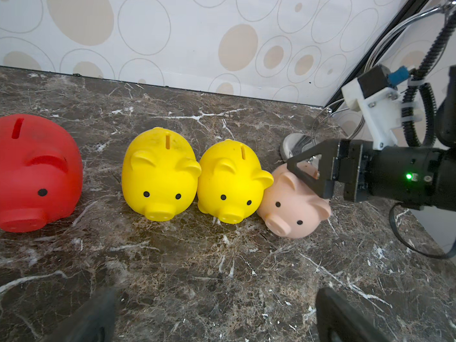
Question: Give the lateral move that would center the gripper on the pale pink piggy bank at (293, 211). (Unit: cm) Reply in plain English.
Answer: For the pale pink piggy bank at (293, 211): 11.4 centimeters to the right.

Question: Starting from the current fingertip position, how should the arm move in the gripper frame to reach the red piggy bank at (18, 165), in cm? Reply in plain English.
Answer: 17.7 centimeters to the left, 0.9 centimeters up and 11.7 centimeters forward, gripper frame.

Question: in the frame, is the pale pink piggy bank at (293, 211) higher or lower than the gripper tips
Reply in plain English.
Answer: In the frame, the pale pink piggy bank at (293, 211) appears higher than the gripper tips.

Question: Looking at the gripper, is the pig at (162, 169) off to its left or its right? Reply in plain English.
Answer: Going by the photo, left.

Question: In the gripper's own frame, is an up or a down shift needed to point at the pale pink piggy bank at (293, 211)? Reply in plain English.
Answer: In the gripper's own frame, the vertical direction toward the pale pink piggy bank at (293, 211) is down.

